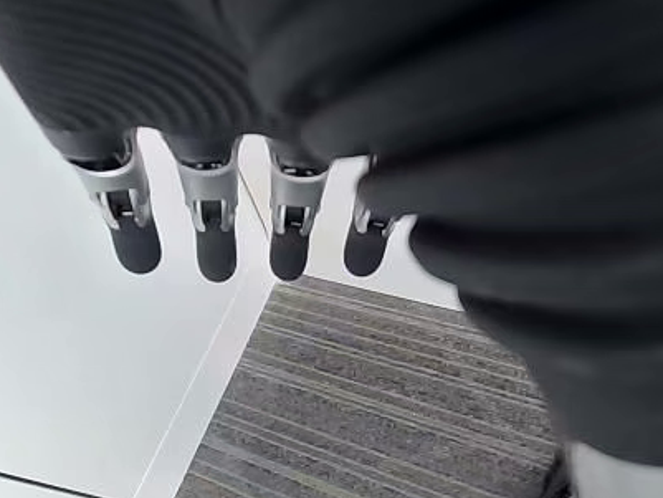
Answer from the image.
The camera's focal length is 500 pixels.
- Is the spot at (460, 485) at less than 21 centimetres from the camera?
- No
